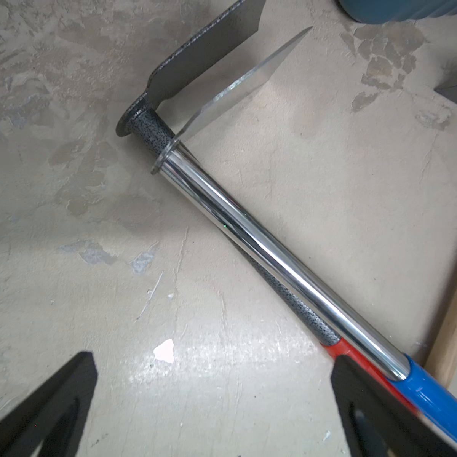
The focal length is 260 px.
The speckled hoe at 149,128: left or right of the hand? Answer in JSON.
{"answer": "left"}
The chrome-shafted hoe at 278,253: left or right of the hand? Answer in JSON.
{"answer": "right"}
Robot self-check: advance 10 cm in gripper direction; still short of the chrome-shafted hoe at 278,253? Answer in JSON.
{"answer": false}
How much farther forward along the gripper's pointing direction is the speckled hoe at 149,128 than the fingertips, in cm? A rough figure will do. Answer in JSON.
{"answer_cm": 12}
